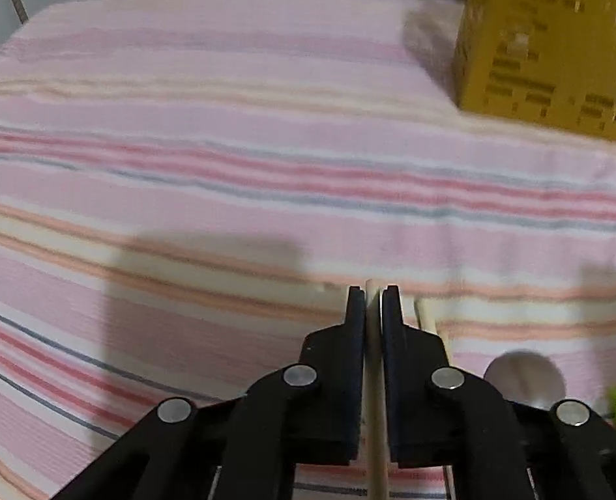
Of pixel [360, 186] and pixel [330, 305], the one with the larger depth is pixel [360, 186].
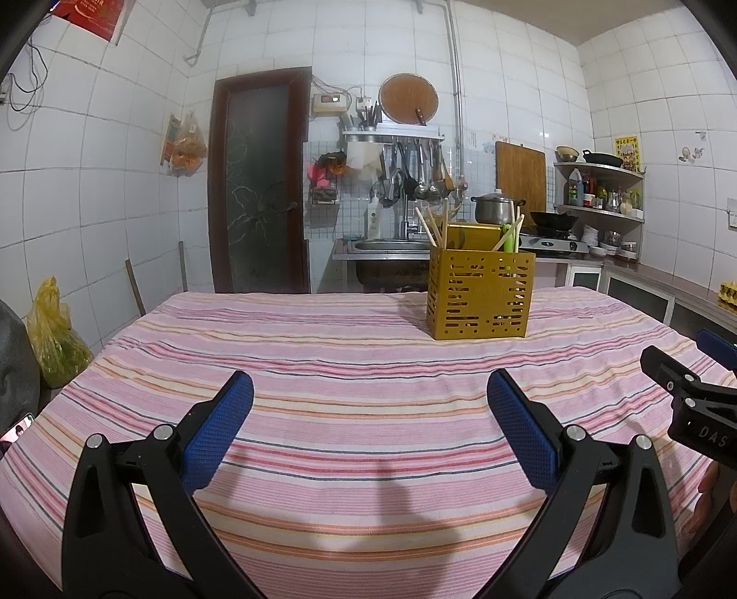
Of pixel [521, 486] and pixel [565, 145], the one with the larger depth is pixel [565, 145].
